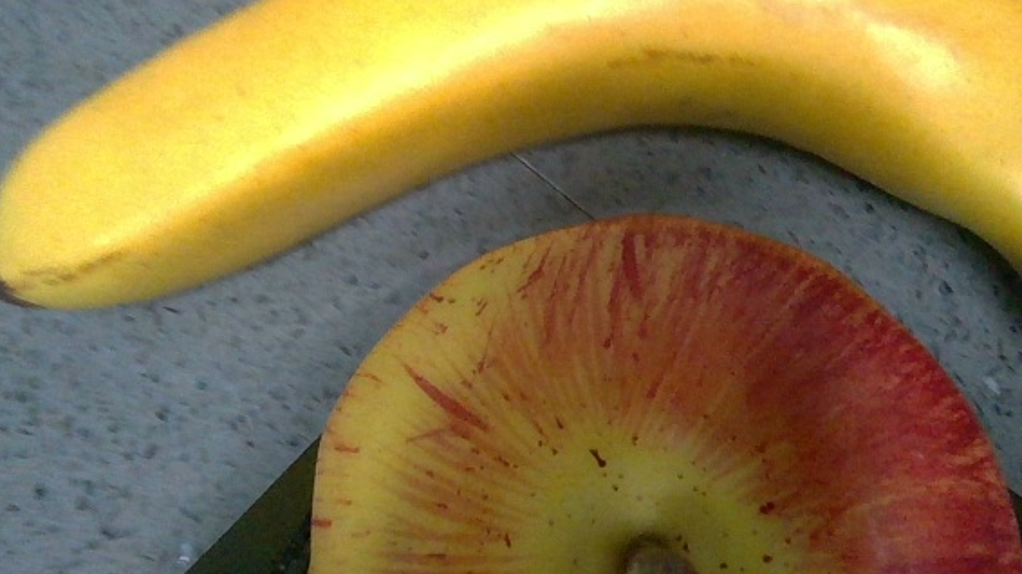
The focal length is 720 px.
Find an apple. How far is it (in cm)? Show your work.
Position in the image: (643, 452)
Edges: (320, 450), (992, 450)
Apparent size = 992 − 320 = 672 px
Physical size ≈ 5.8 cm
Depth = focal length × physical size ÷ apparent size = 720 × 5.8 ÷ 672 = 6.2 cm
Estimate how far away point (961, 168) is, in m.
0.108
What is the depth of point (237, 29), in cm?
12.0
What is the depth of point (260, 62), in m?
0.116
